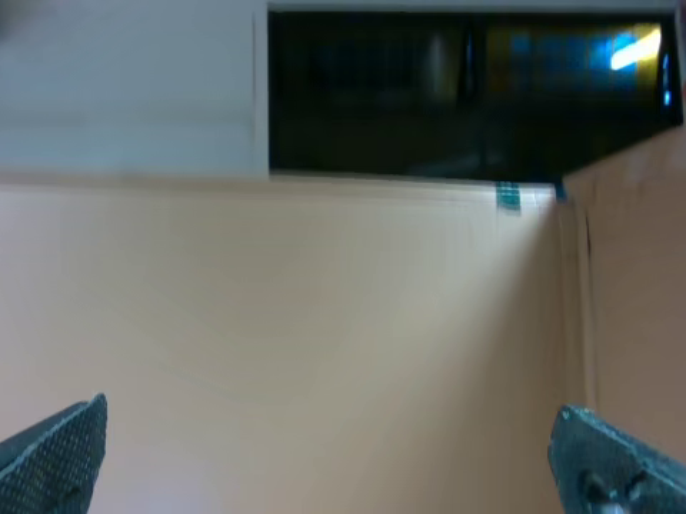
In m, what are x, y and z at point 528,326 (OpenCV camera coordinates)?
(0.344, 0.129, 0.873)

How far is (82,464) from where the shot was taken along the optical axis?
0.086 metres

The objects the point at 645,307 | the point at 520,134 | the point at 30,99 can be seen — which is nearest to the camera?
the point at 645,307

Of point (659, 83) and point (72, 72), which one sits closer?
point (72, 72)

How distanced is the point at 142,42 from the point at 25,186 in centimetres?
193.2

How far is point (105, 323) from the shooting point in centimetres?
74.6

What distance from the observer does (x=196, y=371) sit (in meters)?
0.763

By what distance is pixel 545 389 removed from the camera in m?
0.866

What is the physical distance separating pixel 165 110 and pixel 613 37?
262.3 cm

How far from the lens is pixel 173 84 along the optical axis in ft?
7.688

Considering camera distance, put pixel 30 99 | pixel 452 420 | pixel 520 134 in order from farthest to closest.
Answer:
pixel 520 134 > pixel 30 99 > pixel 452 420

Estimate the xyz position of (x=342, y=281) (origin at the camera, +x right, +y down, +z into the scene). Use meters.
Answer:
(-0.002, 0.044, 0.818)

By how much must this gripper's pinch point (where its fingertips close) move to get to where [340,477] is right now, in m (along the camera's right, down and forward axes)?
(-0.001, 0.341, 0.692)

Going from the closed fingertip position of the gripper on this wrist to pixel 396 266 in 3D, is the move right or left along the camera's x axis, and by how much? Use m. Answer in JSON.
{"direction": "right", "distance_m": 0.099}

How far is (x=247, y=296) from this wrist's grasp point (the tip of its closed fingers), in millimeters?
712

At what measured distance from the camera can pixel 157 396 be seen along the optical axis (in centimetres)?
75.0

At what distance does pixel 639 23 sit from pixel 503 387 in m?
2.956

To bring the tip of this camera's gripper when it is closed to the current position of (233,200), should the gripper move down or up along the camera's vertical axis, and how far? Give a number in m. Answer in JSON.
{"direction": "up", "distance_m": 0.132}

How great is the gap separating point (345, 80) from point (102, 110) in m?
1.273

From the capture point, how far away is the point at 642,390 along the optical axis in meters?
0.743

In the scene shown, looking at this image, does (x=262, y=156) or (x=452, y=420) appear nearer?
(x=452, y=420)

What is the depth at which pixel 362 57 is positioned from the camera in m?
2.560

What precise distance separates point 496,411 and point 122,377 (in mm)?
652

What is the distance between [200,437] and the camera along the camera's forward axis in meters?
0.755

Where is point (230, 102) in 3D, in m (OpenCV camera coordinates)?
(-0.588, -0.810, 2.396)

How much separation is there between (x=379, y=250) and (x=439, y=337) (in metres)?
0.190

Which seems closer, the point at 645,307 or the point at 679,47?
the point at 645,307
